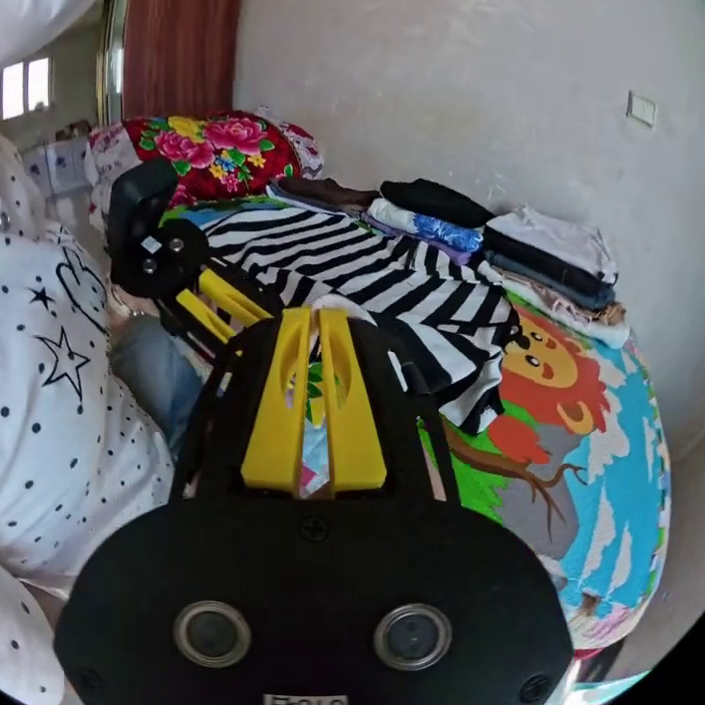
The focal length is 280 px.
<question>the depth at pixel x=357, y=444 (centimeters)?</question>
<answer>7.1 centimeters.</answer>
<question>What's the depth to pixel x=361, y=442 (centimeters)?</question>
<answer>7.2 centimeters.</answer>
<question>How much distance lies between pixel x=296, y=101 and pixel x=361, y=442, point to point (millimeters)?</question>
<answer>1761 millimeters.</answer>
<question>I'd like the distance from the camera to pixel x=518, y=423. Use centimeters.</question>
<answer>39.6 centimeters.</answer>
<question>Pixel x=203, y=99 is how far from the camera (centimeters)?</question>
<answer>111.5 centimeters.</answer>
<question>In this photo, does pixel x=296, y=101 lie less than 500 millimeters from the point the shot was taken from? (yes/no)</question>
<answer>No.</answer>
